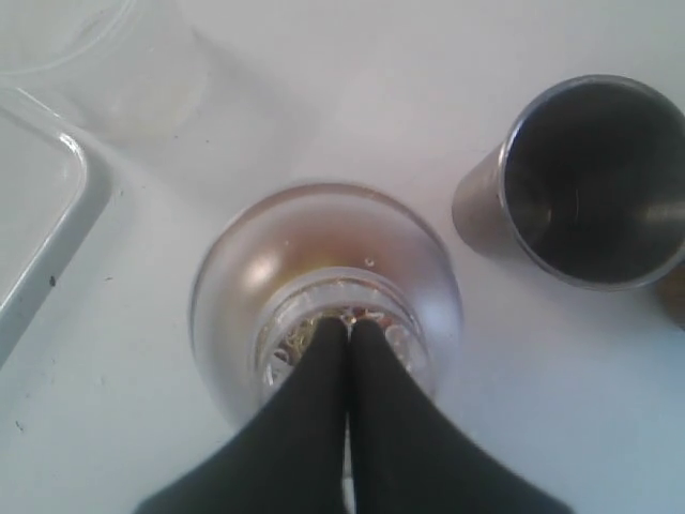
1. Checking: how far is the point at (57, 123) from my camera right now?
32.2cm
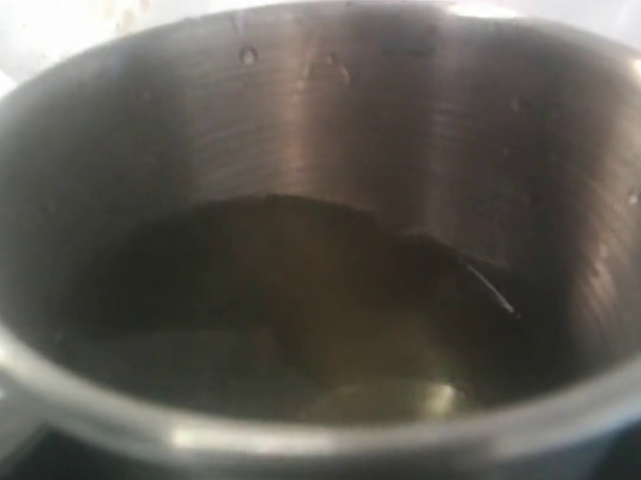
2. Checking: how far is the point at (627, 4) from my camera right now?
32.7cm
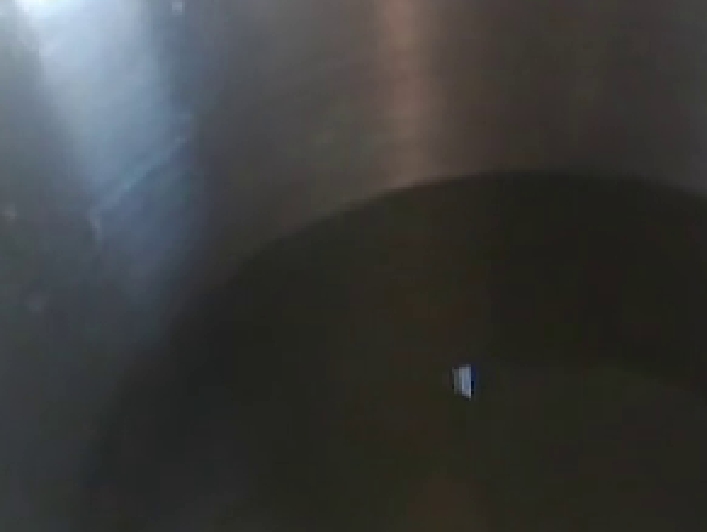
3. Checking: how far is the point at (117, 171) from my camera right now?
11.8cm
